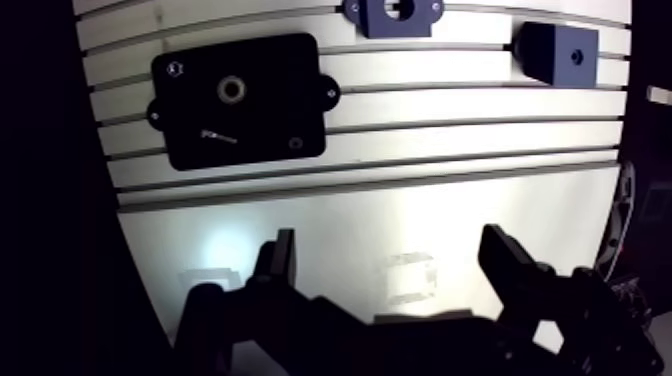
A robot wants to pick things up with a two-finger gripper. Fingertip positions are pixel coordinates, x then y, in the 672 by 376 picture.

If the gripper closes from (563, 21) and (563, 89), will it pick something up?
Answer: Yes

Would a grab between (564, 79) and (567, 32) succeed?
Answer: No

